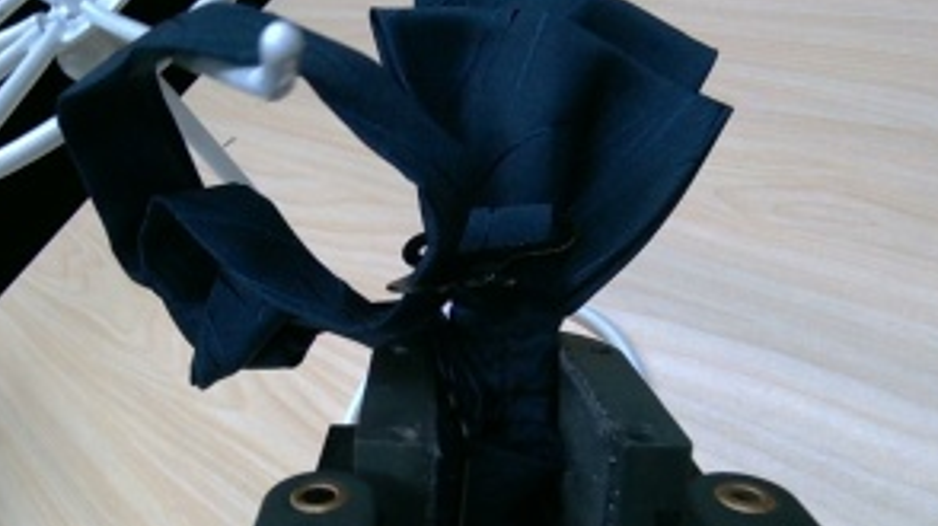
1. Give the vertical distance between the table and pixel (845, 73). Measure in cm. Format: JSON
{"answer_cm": 0}
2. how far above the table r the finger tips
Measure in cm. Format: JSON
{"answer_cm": 15}
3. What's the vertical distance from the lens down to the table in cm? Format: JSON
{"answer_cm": 24}
